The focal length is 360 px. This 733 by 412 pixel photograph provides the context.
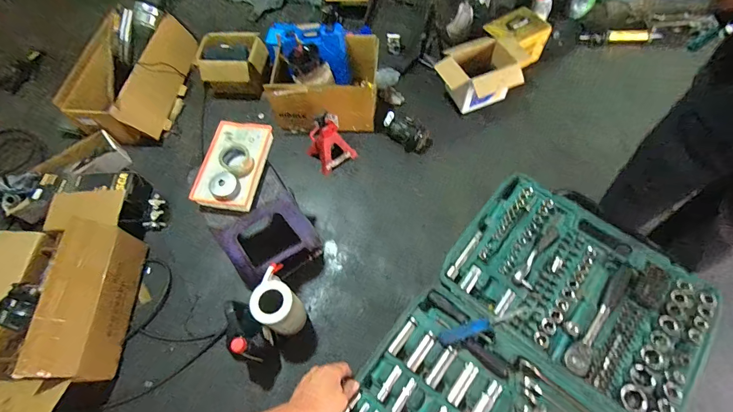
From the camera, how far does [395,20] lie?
2.342 m

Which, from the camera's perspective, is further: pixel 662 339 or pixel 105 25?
pixel 105 25

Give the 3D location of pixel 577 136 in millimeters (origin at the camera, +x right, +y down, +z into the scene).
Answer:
(1276, -422, 2194)

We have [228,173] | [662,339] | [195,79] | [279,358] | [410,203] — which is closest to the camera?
[662,339]

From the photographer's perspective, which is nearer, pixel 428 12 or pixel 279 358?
pixel 279 358

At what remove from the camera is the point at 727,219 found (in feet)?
3.642

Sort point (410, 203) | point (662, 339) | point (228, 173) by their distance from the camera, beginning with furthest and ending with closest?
point (410, 203) > point (228, 173) > point (662, 339)

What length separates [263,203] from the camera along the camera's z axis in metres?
1.195

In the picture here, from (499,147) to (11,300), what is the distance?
7.286 ft

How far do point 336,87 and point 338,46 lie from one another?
0.192 meters

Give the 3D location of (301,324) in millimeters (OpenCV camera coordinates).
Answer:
(-261, 479, 1466)

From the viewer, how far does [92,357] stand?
131.0 cm

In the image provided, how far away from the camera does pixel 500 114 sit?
2021 millimetres

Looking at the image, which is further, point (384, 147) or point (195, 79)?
point (195, 79)

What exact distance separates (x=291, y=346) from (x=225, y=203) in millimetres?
654

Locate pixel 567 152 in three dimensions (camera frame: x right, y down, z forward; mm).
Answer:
(1247, -332, 2254)

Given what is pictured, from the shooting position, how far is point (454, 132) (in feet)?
6.639

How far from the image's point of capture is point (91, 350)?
1309 mm

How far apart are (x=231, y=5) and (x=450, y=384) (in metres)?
2.487

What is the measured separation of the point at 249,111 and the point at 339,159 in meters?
0.614

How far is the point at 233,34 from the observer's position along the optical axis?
77.06 inches

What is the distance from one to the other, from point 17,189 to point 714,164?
261.4 centimetres

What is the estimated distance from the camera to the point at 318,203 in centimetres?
176.0
